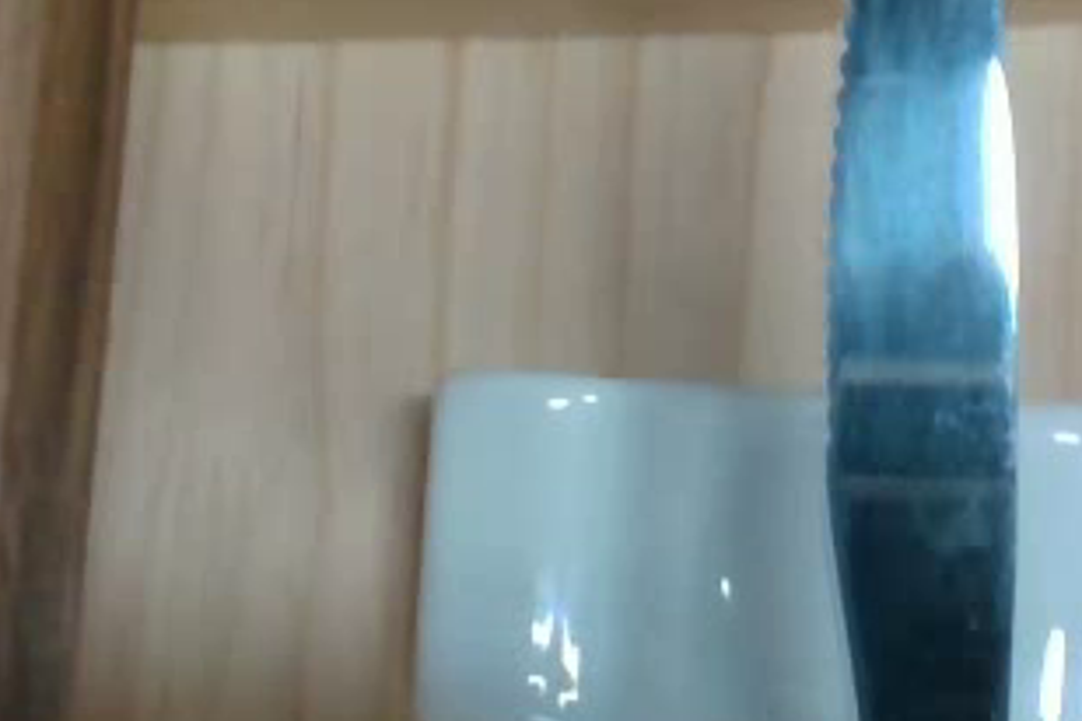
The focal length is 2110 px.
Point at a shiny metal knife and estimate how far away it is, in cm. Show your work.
Pixel: (922, 467)
Endpoints: (832, 372), (1014, 375)
Size in pixels = sqrt((1014 - 832)^2 + (375 - 372)^2) = 182 px
True size: about 1.4 cm
Distance from the camera = focal length * true size / size in pixels = 2110 * 1.4 / 182 = 16.2 cm
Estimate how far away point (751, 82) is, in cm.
26.5
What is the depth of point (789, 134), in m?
0.263
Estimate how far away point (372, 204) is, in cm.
27.2
